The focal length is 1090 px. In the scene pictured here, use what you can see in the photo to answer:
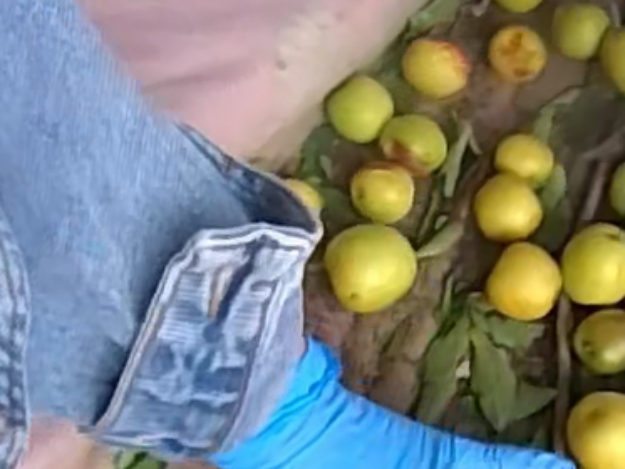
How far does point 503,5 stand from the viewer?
2.067 feet

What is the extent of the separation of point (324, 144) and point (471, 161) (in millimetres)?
81

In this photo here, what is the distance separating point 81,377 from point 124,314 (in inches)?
1.72

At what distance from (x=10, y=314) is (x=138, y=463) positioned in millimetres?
259

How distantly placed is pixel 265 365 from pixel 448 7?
321mm

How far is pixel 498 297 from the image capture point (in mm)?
518

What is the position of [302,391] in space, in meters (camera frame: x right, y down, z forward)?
(-0.003, 0.057, 0.407)

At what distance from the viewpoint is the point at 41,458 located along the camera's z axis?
453 mm

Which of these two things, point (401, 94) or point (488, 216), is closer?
point (488, 216)

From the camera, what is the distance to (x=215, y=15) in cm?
54.2

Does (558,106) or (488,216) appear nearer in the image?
(488,216)

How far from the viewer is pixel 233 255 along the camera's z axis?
333mm

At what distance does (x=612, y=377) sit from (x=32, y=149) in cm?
29.1

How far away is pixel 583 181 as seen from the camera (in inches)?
21.83

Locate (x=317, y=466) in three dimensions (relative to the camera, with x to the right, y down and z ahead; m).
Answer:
(0.003, 0.086, 0.411)

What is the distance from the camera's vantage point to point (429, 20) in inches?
24.27

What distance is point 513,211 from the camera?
0.532m

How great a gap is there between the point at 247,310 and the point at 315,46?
0.710 feet

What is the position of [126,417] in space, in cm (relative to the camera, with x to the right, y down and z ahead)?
(-5.9, 5.9, 36.6)

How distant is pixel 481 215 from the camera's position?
1.772 feet
